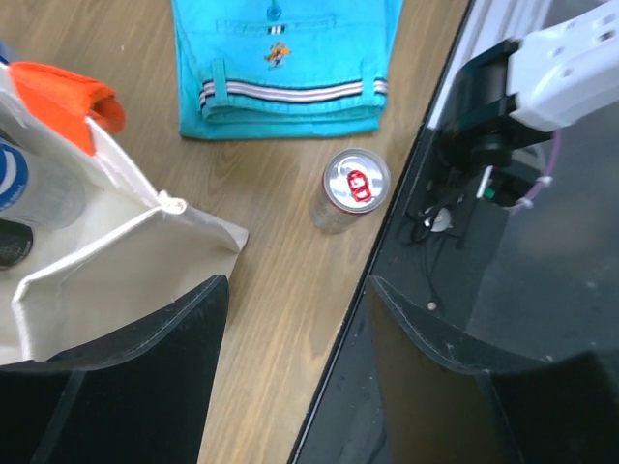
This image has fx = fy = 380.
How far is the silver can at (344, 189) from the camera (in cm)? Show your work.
True size ≈ 4.7 cm
Endpoints: (322, 180), (379, 204)
Size in pixels = √((379 − 322)² + (204 − 180)²) = 62 px
Distance from the camera = focal length × true size ÷ size in pixels = 380 × 4.7 ÷ 62 = 28.8 cm
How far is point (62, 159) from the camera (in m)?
0.355
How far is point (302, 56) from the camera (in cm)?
41.5
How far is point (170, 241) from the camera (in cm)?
21.3
